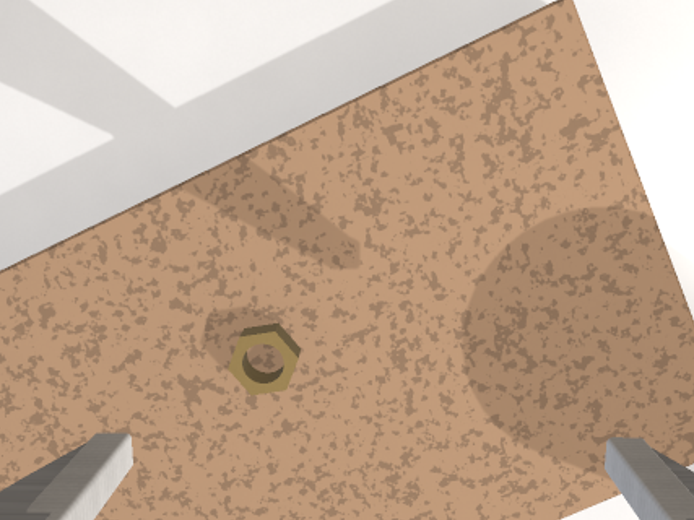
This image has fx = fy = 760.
What's the camera's distance to pixel (286, 241)? Roughly is fine.
=> 20 cm
Along the viewing direction, how far away is the box at (410, 385)? Roughly is fine.
=> 20 cm
So how far away from us is the nut at (254, 376) in this picture? Roughly is fine.
=> 20 cm
How far away from the viewer does pixel (121, 158) sit? Roughly is fine.
=> 22 cm
distance the nut at (254, 376) and the box at (410, 385)
Roughly is fine.
=> 4 cm
